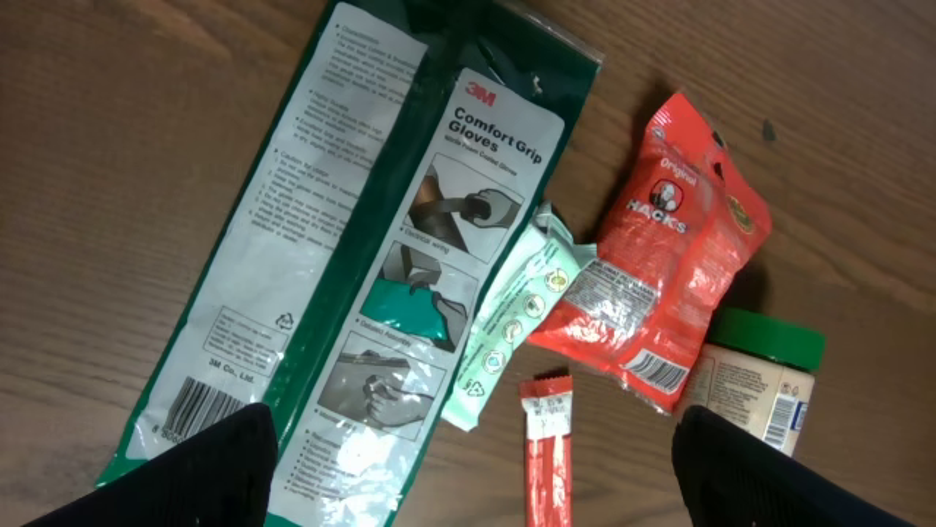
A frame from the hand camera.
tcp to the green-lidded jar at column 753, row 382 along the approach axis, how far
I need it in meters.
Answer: 0.137 m
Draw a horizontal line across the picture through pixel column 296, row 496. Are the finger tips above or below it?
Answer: Above
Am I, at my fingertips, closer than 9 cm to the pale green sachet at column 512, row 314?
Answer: No
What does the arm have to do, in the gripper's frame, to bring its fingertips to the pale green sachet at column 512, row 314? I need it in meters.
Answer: 0.023 m right; 0.064 m down; 0.146 m forward
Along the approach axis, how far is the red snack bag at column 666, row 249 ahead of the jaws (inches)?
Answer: 6.6 in
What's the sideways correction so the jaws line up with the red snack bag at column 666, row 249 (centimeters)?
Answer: 10.8 cm right
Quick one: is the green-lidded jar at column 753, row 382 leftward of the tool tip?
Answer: No
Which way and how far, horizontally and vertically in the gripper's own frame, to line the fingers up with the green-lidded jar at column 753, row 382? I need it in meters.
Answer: 0.159 m right; 0.103 m down
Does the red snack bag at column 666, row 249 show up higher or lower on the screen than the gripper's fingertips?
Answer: Higher
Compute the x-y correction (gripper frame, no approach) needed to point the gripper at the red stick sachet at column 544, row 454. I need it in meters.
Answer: 0.046 m right; 0.160 m down
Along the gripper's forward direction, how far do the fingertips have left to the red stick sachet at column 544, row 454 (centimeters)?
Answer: 13.8 cm
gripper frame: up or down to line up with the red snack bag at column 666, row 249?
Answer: Down
